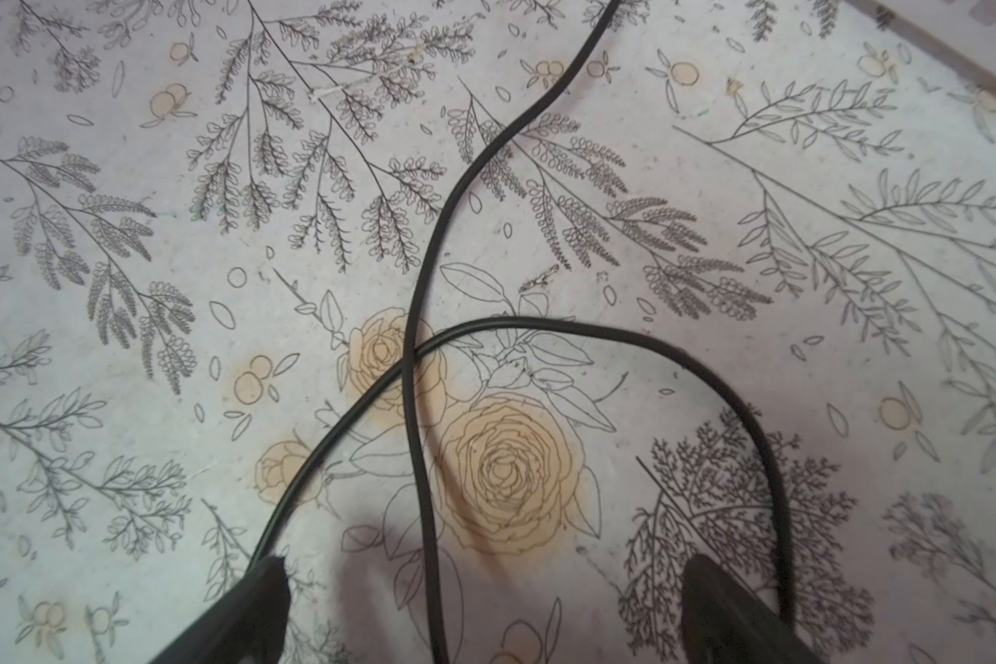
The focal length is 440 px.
Tell me the horizontal and vertical moves to align the end effector with the white basket @ (987, 2).
right by 12.9 centimetres, up by 10.7 centimetres
Estimate how far from the lens the white basket @ (987, 2) is.
11.1 centimetres
